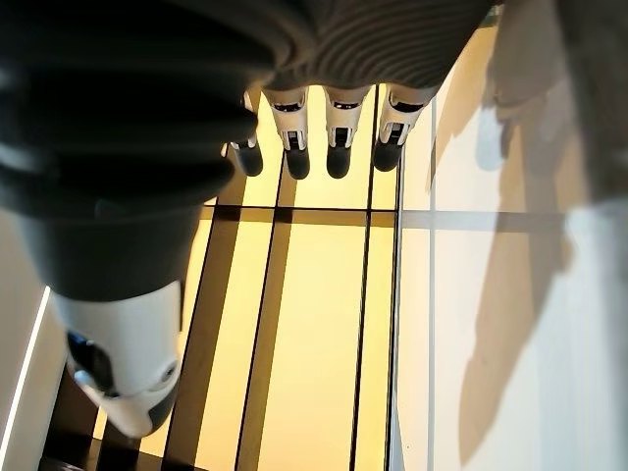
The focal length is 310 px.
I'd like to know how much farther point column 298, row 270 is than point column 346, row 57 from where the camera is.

approximately 685 mm

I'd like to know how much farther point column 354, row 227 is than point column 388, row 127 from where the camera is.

approximately 622 mm

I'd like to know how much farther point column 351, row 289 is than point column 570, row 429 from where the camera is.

approximately 668 mm

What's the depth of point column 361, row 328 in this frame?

approximately 718 mm

